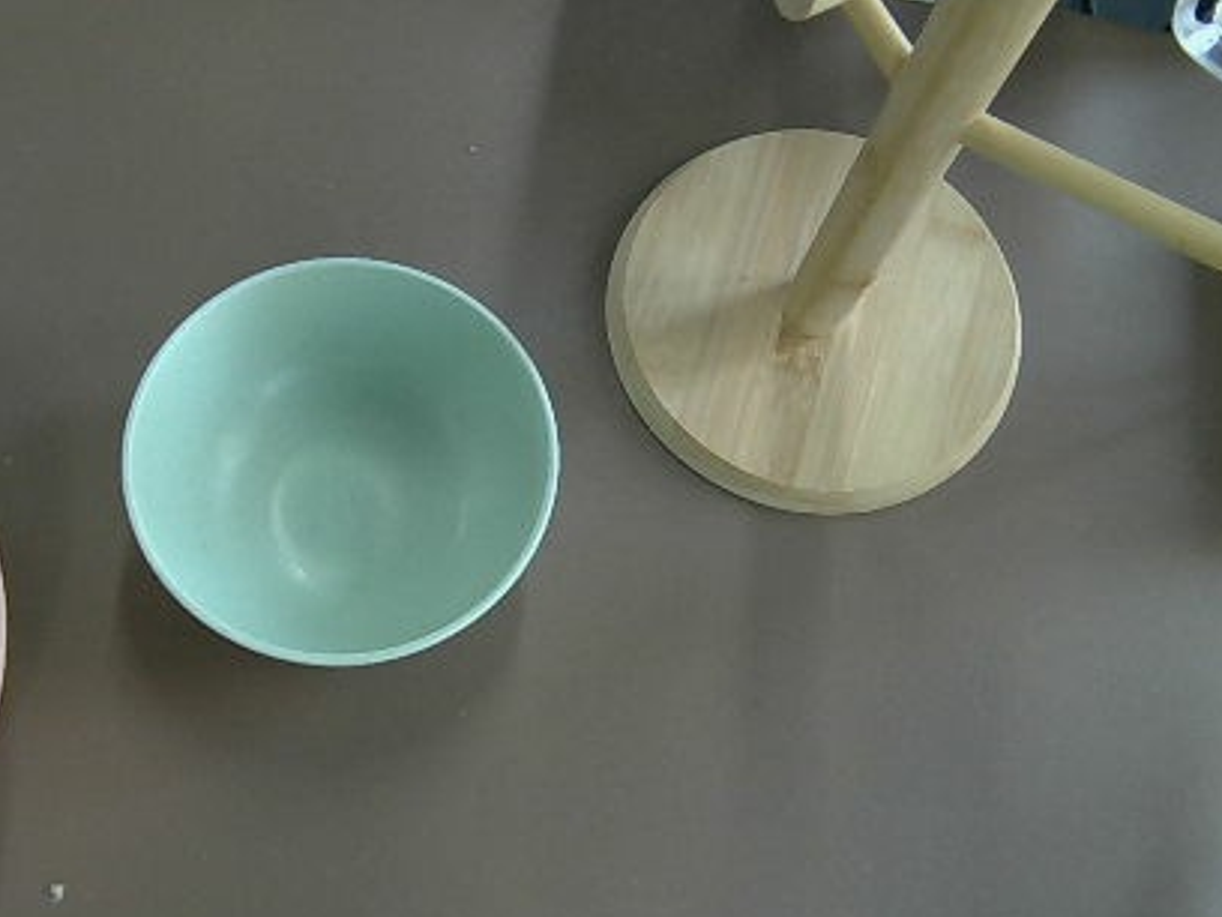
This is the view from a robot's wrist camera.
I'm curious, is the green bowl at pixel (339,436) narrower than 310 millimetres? Yes
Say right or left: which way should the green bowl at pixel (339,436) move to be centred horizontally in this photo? Right
